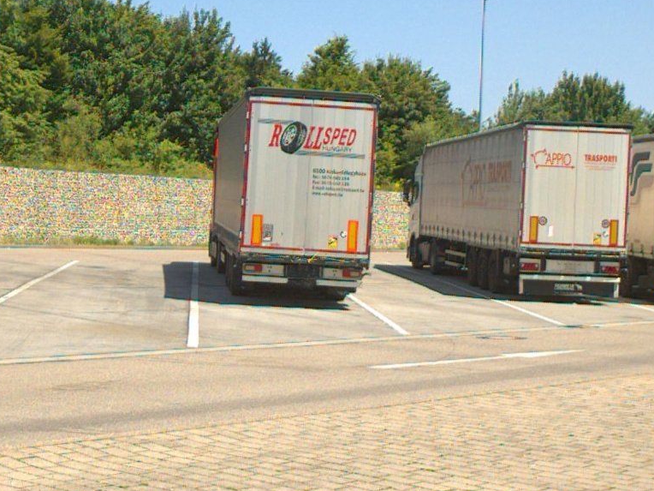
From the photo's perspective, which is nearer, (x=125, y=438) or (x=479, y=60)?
(x=125, y=438)

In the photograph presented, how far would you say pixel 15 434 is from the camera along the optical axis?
9.95 meters

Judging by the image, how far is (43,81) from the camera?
5534 centimetres

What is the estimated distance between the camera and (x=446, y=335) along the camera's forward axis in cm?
2259

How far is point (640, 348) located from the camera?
793 inches

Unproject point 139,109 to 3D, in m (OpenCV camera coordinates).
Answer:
(-7.78, -5.39, 57.09)

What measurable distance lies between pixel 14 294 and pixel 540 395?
51.3 ft

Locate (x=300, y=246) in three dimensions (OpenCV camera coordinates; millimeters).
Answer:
(-534, 23, 26862)

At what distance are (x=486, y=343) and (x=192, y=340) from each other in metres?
4.38

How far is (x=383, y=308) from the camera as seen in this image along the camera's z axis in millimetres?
27650

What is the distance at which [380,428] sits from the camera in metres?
10.1

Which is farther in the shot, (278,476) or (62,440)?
(62,440)

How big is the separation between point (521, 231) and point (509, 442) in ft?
76.0

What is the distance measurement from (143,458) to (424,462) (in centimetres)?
177

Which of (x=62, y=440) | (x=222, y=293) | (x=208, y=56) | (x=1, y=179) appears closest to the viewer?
(x=62, y=440)

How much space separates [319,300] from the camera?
29135 millimetres

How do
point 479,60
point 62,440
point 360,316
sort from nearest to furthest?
point 62,440
point 360,316
point 479,60

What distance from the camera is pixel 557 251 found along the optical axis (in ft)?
107

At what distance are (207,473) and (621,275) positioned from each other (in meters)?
26.1

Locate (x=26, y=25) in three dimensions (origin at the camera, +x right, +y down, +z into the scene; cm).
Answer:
(-1214, -847, 5510)

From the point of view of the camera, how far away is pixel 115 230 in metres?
52.2

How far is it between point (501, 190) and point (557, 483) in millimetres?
26659
